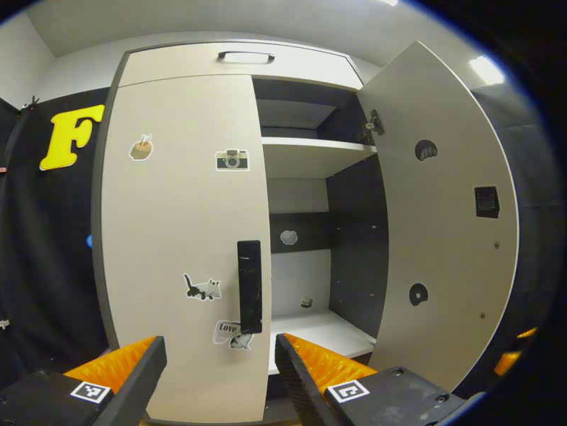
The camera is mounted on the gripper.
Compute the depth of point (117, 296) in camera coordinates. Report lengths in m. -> Roughly 0.250 meters
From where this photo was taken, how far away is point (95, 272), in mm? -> Roughly 242 millimeters
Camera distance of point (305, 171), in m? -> Roughly 0.586 meters
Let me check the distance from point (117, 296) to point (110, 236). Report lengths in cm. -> Roughly 10.6 centimeters
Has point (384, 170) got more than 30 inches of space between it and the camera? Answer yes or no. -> No
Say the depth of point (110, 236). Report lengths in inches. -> Roughly 10.1 inches
